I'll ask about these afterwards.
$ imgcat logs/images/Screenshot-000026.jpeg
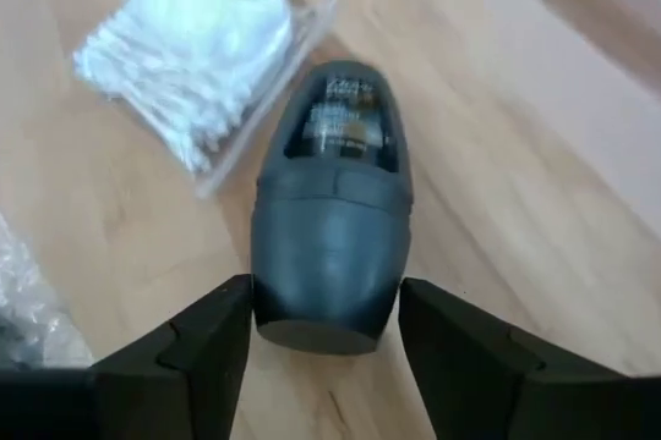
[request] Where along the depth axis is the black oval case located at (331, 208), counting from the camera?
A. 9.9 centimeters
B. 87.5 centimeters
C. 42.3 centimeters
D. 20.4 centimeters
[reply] A
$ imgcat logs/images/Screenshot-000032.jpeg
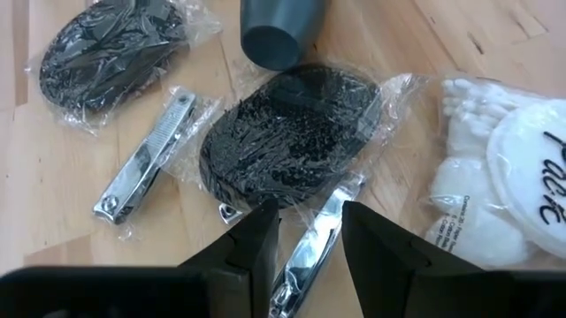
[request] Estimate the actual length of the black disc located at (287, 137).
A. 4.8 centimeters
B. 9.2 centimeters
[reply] B
